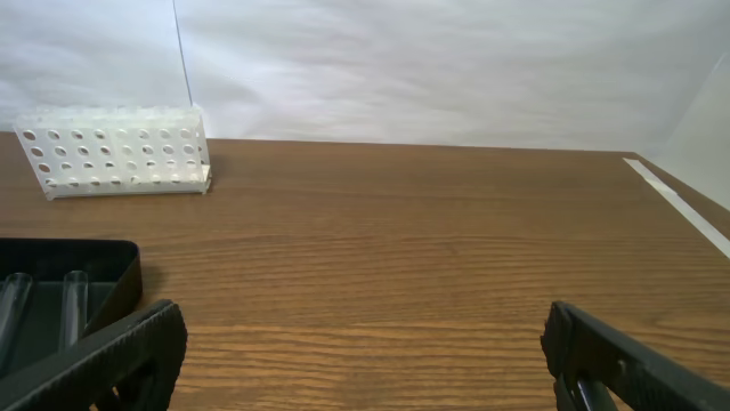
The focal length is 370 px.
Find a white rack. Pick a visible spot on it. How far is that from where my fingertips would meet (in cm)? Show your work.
Where the fingertips would meet: at (367, 319), depth ≈ 9.8 cm
White rack: at (103, 152), depth ≈ 41.0 cm
Forward = object depth - fingertip depth = 41.0 - 9.8 = 31.2 cm
Right of the fingertips ≈ -29.2 cm
Down from the fingertips ≈ -9.2 cm
Distance = √(forward² + right² + down²) = √(31.2² + (-29.2)² + (-9.2)²) = 43.7 cm
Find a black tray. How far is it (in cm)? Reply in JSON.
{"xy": [43, 257], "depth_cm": 30.9}
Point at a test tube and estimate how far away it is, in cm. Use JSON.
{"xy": [74, 279], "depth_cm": 31.6}
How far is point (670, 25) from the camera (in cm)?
55.2
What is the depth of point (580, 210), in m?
0.484
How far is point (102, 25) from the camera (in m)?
0.506
